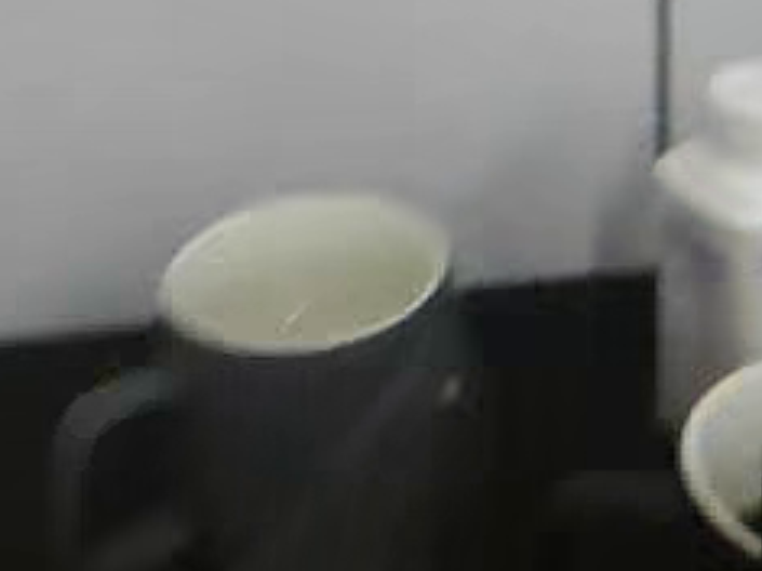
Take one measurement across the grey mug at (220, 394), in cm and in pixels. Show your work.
Actual size: about 15.0 cm
Edge pixels: (59, 554), (410, 208)
Size in pixels = sqrt((410 - 59)^2 + (554 - 208)^2) = 493 px
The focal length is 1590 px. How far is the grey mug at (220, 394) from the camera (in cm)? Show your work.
Distance = focal length * actual size / size in pixels = 1590 * 15.0 / 493 = 48.4 cm
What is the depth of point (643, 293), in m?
0.64
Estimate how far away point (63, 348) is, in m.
0.59
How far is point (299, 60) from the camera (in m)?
0.56
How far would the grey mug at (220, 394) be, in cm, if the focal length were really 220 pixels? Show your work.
Distance = focal length * actual size / size in pixels = 220 * 15.0 / 493 = 6.7 cm
